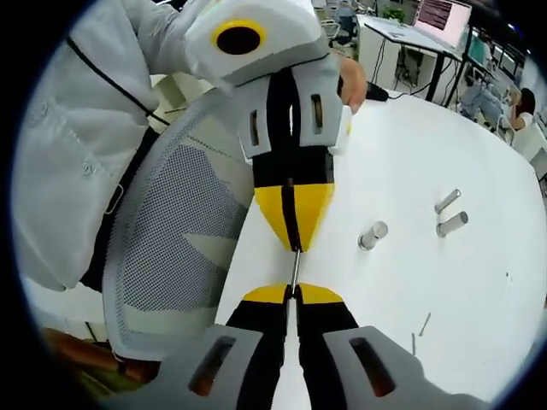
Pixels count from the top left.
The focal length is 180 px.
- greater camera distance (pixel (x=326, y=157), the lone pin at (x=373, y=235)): lone pin at (x=373, y=235)
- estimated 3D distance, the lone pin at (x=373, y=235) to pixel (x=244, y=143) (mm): 162
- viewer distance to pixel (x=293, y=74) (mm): 94
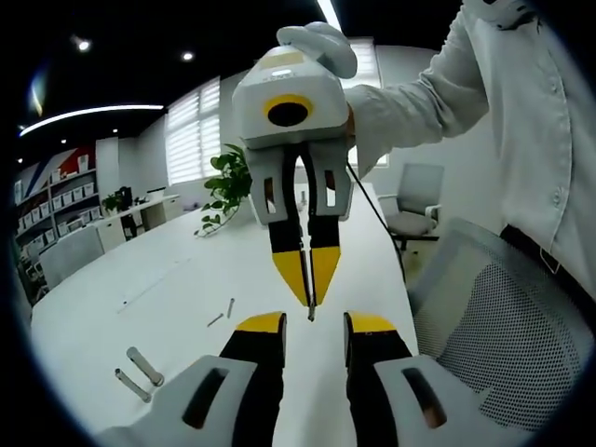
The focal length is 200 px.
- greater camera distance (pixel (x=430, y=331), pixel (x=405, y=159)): pixel (x=405, y=159)
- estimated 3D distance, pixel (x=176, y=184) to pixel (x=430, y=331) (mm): 4204
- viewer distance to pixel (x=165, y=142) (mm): 2963
